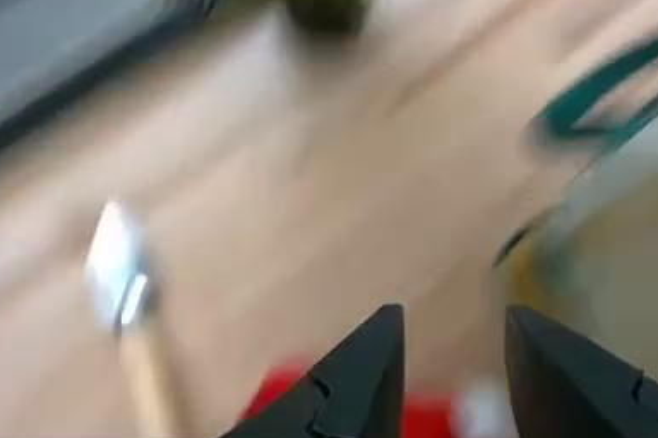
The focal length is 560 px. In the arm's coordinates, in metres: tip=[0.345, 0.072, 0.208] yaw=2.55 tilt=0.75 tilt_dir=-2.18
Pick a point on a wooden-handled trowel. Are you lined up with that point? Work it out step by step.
Wooden-handled trowel: pixel (119, 278)
Spot straight below the gripper: (416, 414)
Gap right in the picture ~ -0.181 m
Gap up in the picture ~ 0.085 m
Picture right, in the arm's axes = (cos(yaw), sin(yaw)) = (cos(2.55), sin(2.55)) = (-0.830, 0.558)
Picture up, in the arm's axes = (-sin(yaw), cos(yaw)) = (-0.558, -0.830)
Move = gap right * picture right + gap up * picture up = -0.181 * (-0.830, 0.558) + 0.085 * (-0.558, -0.830) = (0.103, -0.172) m
Goal = tip + move = (0.345, 0.072) + (0.103, -0.172) = (0.448, -0.100) m
Length of the move = sqrt(0.103**2 + (-0.172)**2) = 0.200 m
Lined up (within 0.02 m)? 0.200 >= 0.02, so no
